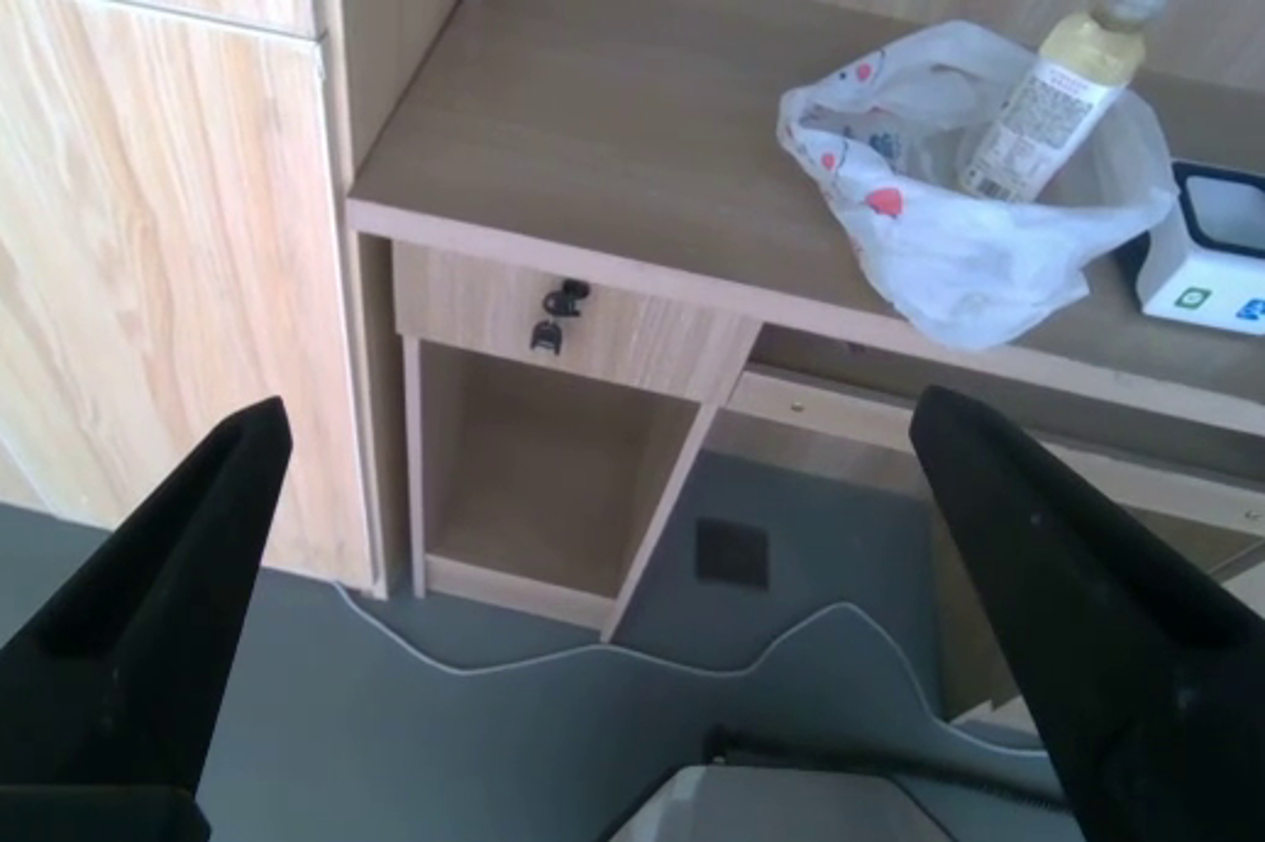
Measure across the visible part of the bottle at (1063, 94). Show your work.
True size ~ 6.0 cm
Endpoints: (1029, 73), (1099, 118)
Size in the image = sqrt((1099 - 1029)**2 + (118 - 73)**2) = 83 px
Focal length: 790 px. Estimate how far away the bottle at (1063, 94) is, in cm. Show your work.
Depth = focal length * true size / size in the image = 790 * 6.0 / 83 = 57.1 cm
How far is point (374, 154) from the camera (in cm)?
60.9
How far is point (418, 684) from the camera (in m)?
1.079
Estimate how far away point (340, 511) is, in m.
0.927
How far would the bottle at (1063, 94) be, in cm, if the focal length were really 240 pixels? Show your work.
Depth = focal length * true size / size in the image = 240 * 6.0 / 83 = 17.3 cm
